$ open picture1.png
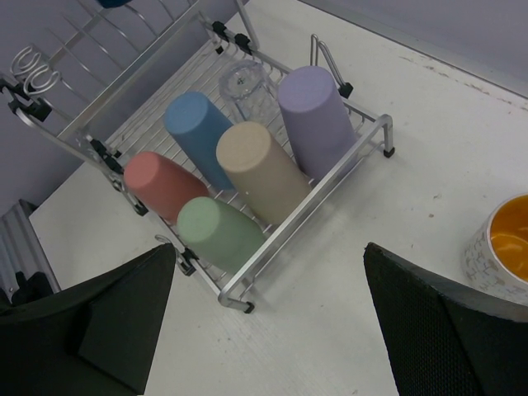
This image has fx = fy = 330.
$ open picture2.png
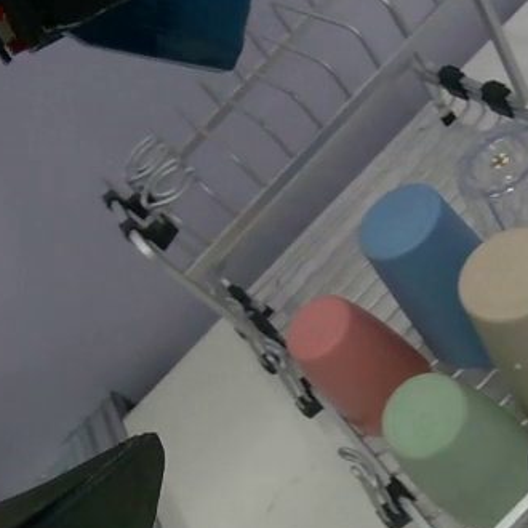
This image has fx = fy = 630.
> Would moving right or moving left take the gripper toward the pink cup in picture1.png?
left
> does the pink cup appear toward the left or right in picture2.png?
right
